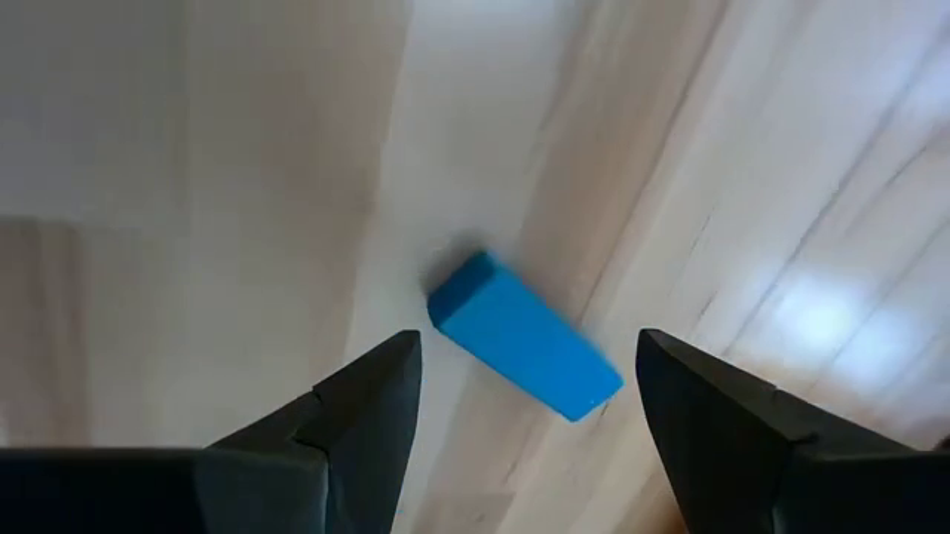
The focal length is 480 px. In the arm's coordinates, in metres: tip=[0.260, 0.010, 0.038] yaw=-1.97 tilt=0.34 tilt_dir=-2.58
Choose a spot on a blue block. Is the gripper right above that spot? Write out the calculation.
Blue block: at (490, 313)
Going straight down, the gripper lands at: (486, 276)
Error right in the picture ≈ 0.002 m
Error up in the picture ≈ -0.012 m
Picture right, in the arm's axes = (cos(yaw), sin(yaw)) = (cos(-1.97), sin(-1.97)) = (-0.389, -0.921)
Picture up, in the arm's axes = (-sin(yaw), cos(yaw)) = (0.921, -0.389)
Move = error right × picture right + error up × picture up = 0.002 × (-0.389, -0.921) + (-0.012) × (0.921, -0.389) = (-0.012, 0.003) m
Target = tip + move = (0.260, 0.010) + (-0.012, 0.003) = (0.248, 0.013) m
Distance to move = √((-0.012)² + 0.003²) = 0.012 m
Lined up (within 0.02 m)? 0.012 < 0.02, so yes
